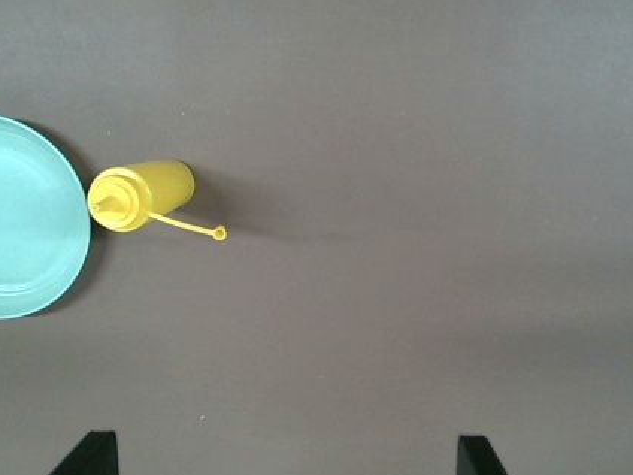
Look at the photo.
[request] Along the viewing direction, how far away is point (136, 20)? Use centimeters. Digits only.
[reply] 53.7
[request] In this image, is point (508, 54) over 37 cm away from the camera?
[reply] yes
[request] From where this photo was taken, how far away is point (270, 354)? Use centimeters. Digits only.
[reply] 59.5
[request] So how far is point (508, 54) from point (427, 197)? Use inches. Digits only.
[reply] 6.0
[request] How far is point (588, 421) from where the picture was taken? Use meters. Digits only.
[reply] 0.597
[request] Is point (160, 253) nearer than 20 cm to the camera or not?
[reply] no
